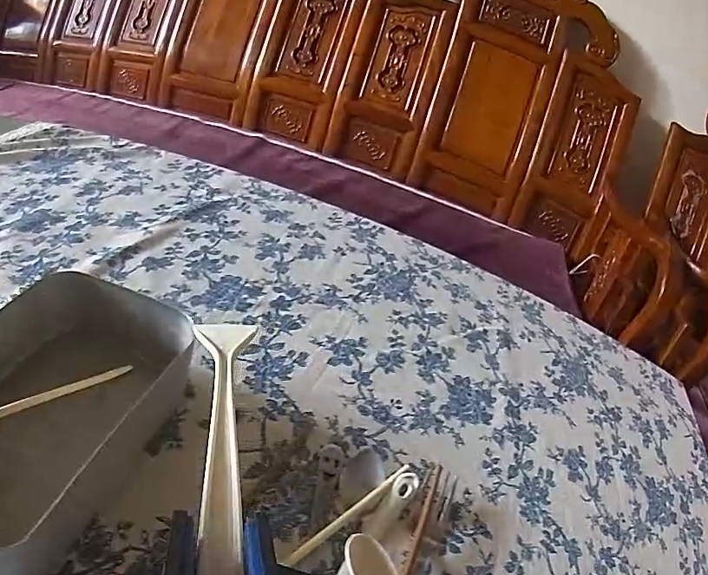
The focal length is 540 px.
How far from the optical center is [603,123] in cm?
117.5

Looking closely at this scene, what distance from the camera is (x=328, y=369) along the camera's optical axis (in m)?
0.42

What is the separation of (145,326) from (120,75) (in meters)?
1.30

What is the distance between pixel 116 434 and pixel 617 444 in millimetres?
465

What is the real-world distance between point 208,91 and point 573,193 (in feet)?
3.11

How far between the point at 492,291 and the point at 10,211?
1.850 ft

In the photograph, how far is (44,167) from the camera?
59.8 cm

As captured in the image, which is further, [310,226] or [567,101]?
[567,101]

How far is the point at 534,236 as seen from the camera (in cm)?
124.7

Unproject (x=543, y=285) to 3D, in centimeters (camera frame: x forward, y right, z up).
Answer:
(102.7, 38.1, 1.8)

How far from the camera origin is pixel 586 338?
652 millimetres

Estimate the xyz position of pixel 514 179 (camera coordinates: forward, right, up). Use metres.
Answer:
(1.249, 0.397, 0.269)

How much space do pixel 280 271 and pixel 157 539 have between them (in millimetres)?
317

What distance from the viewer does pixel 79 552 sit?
0.22m

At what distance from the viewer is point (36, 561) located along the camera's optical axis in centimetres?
18.6

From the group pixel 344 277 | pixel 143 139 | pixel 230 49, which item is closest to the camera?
pixel 344 277

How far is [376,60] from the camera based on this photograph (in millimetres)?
1251

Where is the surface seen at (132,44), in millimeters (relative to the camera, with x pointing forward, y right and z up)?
(1333, -573, 727)

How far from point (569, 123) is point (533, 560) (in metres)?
1.12

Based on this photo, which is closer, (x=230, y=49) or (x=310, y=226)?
(x=310, y=226)

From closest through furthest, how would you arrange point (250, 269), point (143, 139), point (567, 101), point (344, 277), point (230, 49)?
point (250, 269), point (344, 277), point (143, 139), point (567, 101), point (230, 49)

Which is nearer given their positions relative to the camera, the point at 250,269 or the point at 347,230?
the point at 250,269

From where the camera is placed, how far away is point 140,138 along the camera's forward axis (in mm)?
1070
